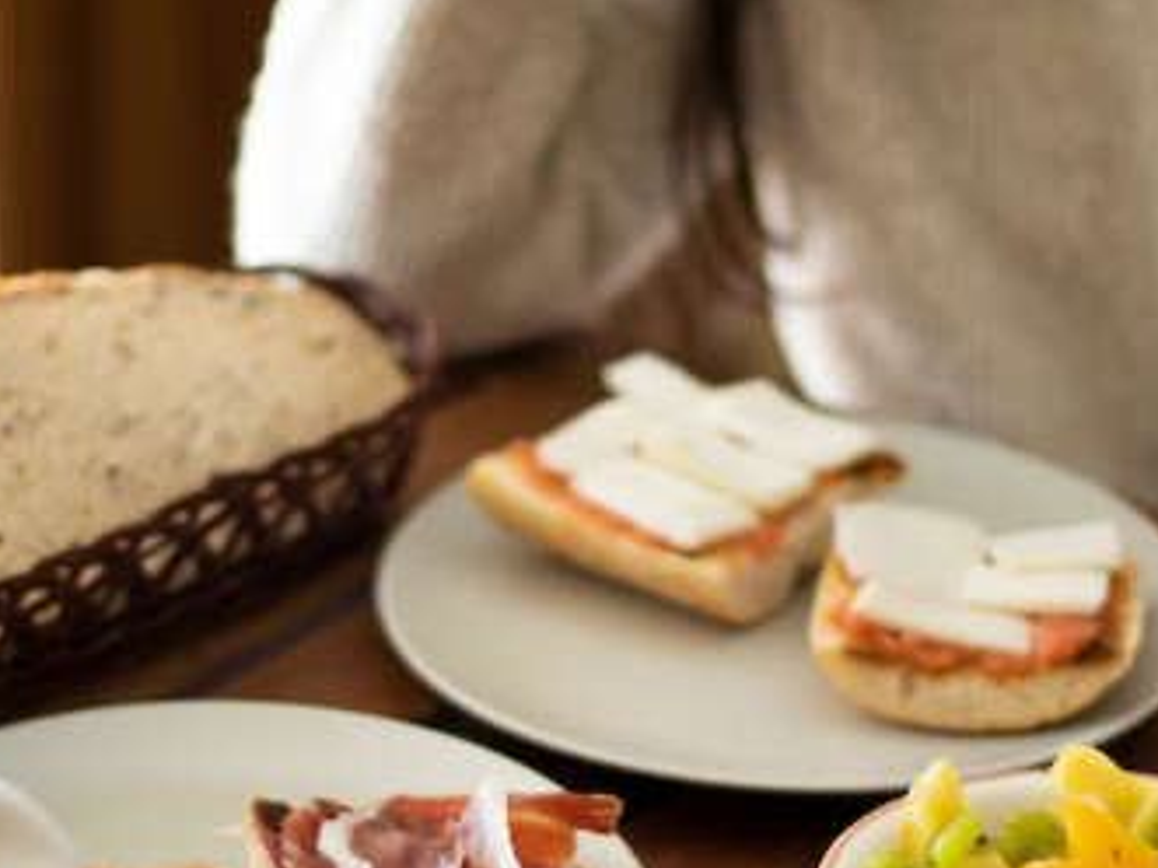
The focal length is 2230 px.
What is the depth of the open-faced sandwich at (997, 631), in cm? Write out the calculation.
Endpoints: (809, 620), (1142, 620)
Physical size ≈ 15.5 cm
Apparent size = 1142 - 809 = 333 px
Depth = focal length · physical size / apparent size = 2230 · 15.5 / 333 = 103.8 cm
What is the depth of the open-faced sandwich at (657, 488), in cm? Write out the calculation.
Endpoints: (478, 457), (784, 606)
Physical size ≈ 17.8 cm
Apparent size = √((784 - 478)² + (606 - 457)²) = 340 px
Depth = focal length · physical size / apparent size = 2230 · 17.8 / 340 = 116.7 cm
